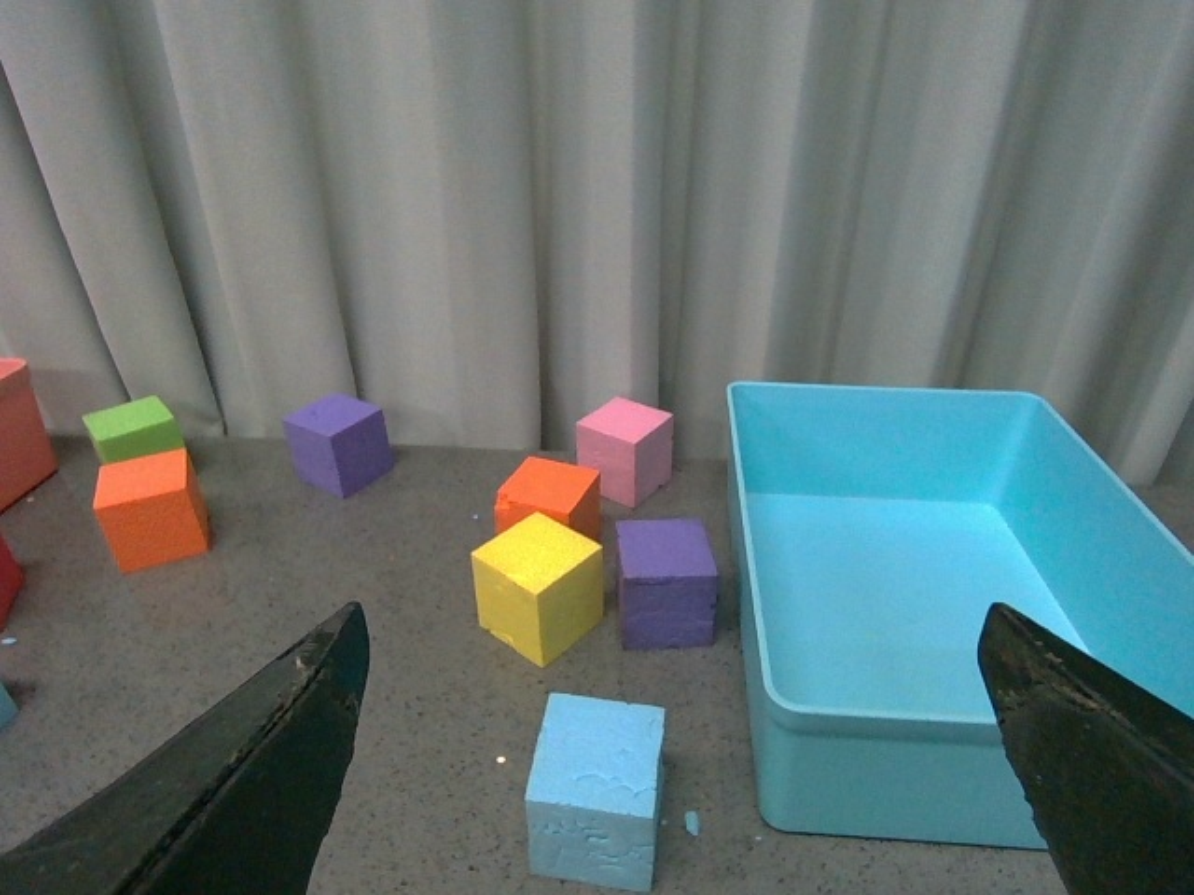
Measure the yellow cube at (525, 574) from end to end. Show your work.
Actual span ≈ 9.2 cm
Edges: (482, 545), (596, 623)
Span in the image = √((596 − 482)² + (623 − 545)²) = 138 px
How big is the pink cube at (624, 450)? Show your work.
Actual span ≈ 9.1 cm
Edges: (624, 399), (624, 504)
Span in the image = 504 − 399 = 105 px
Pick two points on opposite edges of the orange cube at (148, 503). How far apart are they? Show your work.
Actual span ≈ 8.2 cm
Edges: (137, 458), (163, 561)
Span in the image = √((163 − 137)² + (561 − 458)²) = 106 px
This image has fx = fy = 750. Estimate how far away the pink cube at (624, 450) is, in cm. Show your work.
Depth = focal length × actual span ÷ span in the image = 750 × 9.1 ÷ 105 = 65.0 cm
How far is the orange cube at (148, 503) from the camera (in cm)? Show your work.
Depth = focal length × actual span ÷ span in the image = 750 × 8.2 ÷ 106 = 58.0 cm
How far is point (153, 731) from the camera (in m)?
0.426
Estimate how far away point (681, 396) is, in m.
0.713
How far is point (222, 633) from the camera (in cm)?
49.6
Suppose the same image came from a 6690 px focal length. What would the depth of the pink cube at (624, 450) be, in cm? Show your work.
Depth = focal length × actual span ÷ span in the image = 6690 × 9.1 ÷ 105 = 579.8 cm
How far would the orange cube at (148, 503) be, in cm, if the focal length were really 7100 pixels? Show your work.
Depth = focal length × actual span ÷ span in the image = 7100 × 8.2 ÷ 106 = 549.2 cm
